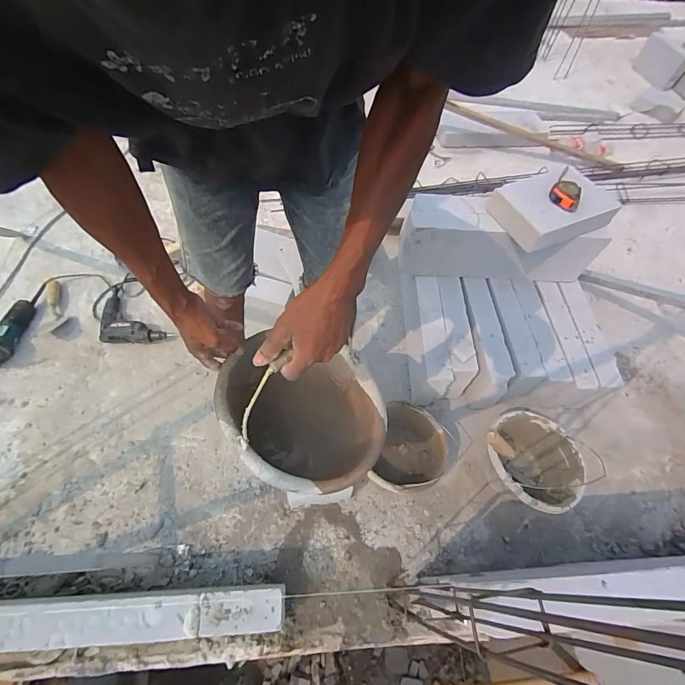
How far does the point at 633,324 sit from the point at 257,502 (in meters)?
1.59

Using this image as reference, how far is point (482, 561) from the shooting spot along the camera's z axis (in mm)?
988

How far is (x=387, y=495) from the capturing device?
108.4 cm

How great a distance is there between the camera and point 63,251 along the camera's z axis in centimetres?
152.0

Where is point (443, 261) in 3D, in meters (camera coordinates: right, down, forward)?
(0.338, -0.271, 1.227)

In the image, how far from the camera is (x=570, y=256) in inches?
48.68

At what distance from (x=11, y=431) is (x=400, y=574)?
1.24 metres

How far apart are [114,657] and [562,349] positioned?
4.731 feet

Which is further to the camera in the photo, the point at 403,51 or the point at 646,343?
the point at 646,343

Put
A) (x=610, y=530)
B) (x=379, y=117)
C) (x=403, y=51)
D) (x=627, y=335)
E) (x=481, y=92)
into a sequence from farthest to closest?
(x=627, y=335) → (x=610, y=530) → (x=379, y=117) → (x=481, y=92) → (x=403, y=51)

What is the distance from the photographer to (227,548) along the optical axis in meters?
0.99

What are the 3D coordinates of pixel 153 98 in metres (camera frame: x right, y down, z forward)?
(-0.145, -0.187, 0.281)

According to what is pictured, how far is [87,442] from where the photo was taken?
1.12 metres

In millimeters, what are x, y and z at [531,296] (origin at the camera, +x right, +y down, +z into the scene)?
(641, -155, 1244)

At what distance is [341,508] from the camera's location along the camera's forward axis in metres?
1.05

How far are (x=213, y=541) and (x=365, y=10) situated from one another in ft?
3.71

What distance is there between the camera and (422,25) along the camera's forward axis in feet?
0.78

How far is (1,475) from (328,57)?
4.618ft

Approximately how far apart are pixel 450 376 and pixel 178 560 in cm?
88.8

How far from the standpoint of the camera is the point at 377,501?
1.07 metres

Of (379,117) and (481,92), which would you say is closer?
(481,92)

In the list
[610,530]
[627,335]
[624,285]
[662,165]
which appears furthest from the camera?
[662,165]

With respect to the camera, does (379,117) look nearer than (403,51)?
No
